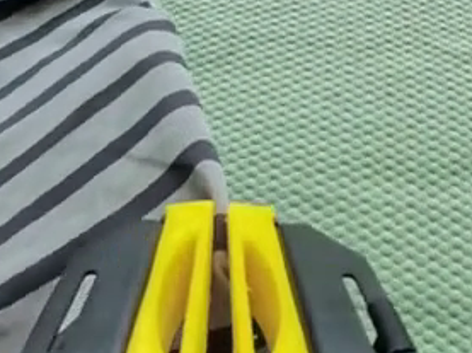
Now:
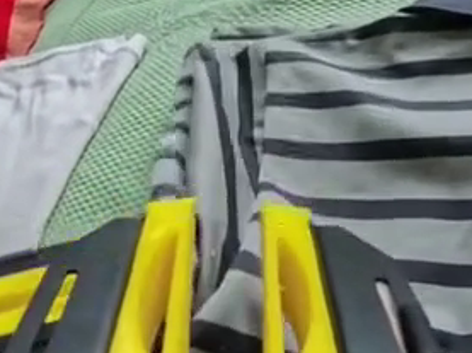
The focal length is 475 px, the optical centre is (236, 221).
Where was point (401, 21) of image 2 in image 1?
moved
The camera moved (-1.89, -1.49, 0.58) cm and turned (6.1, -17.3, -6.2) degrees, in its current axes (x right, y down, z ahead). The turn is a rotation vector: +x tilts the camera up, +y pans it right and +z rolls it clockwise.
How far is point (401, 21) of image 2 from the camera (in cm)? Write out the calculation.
Same point in image 1: it moved, so can't triangulate
Estimated depth ≈ 28.5 cm
